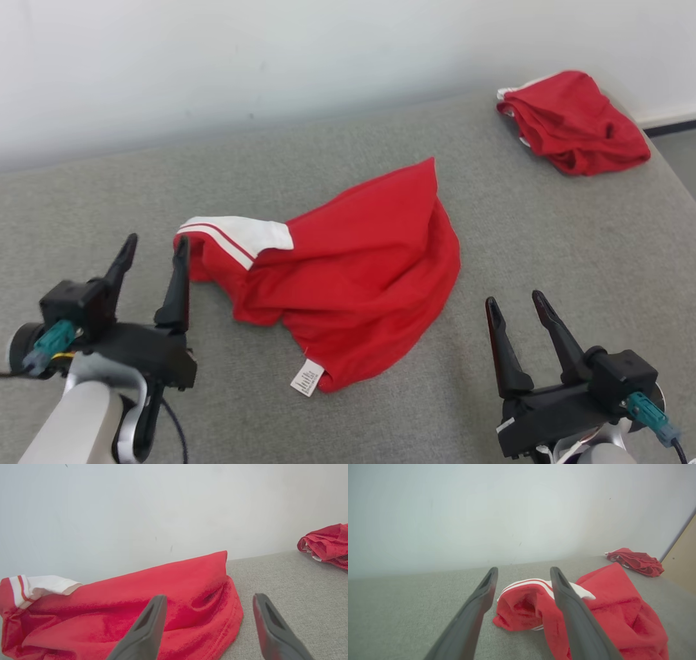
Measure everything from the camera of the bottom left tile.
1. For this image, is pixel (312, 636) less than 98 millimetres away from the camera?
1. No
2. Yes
1
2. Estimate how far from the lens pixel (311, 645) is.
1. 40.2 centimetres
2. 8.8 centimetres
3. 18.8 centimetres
3
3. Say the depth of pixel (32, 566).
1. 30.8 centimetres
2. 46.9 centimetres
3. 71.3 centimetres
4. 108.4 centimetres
3
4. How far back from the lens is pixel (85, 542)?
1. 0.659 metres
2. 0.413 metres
1
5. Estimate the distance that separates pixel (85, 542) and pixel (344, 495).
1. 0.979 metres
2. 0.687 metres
2
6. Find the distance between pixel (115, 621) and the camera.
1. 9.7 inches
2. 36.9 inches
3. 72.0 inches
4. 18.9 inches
1
